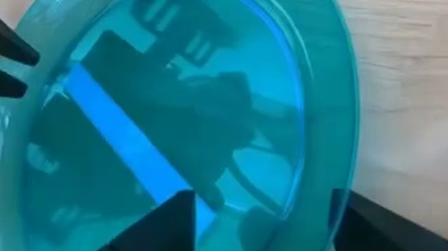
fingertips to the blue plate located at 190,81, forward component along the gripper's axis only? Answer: Roughly 49 millimetres.
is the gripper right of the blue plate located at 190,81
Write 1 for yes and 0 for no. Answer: 1
